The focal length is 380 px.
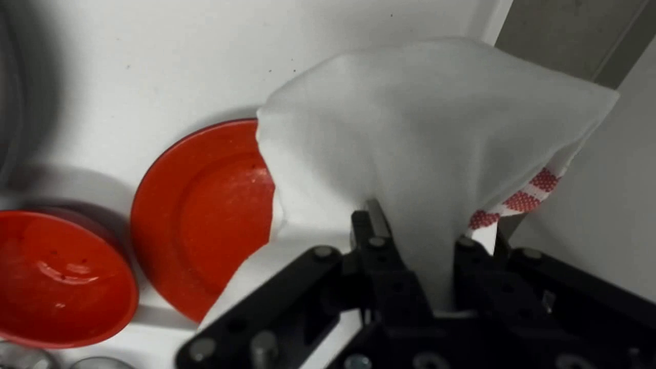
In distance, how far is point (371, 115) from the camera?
162mm

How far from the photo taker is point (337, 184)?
0.163 m

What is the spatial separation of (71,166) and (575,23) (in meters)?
1.506

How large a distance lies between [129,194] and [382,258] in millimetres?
332

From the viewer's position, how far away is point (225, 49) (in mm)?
316

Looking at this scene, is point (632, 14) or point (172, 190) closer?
point (172, 190)

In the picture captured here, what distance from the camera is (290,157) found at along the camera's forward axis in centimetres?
17.2

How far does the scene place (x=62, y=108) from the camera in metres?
0.330

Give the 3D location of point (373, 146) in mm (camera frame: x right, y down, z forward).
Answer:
(19, -16, 158)

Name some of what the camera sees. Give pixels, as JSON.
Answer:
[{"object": "towel", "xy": [410, 118]}]

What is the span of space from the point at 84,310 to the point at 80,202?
113 millimetres

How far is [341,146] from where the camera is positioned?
0.545 feet

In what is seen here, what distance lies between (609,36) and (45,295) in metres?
1.674

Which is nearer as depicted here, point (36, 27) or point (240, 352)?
point (240, 352)

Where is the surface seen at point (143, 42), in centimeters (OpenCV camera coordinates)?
(-15.3, -11.9, 31.2)

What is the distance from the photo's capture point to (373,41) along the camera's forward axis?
1.065 ft

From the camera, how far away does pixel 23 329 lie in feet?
1.195
